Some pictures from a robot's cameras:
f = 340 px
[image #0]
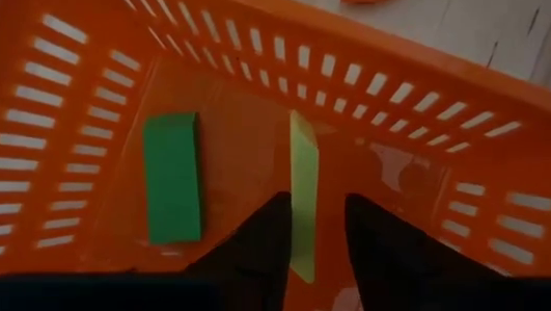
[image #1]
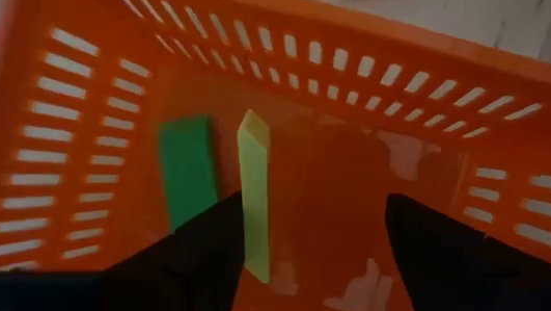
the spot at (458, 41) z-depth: 7.1 centimetres
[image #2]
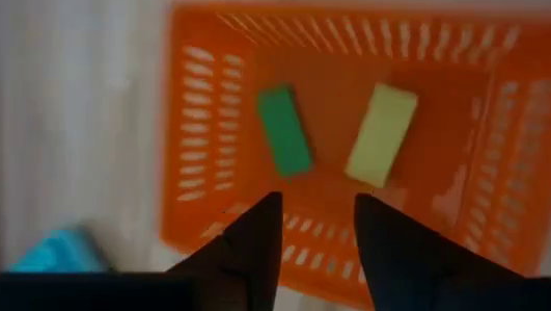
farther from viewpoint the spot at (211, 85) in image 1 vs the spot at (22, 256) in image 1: the spot at (211, 85) in image 1
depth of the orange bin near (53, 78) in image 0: 10.4 centimetres
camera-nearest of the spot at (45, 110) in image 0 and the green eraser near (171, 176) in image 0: the spot at (45, 110) in image 0
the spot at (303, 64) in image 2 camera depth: 17.7 centimetres
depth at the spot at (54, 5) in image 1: 9.7 centimetres
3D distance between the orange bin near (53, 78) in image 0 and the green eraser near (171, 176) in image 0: 4.8 centimetres
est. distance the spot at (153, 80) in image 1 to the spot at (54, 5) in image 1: 4.4 centimetres
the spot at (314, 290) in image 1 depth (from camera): 12.8 centimetres
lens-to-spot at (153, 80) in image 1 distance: 13.7 centimetres
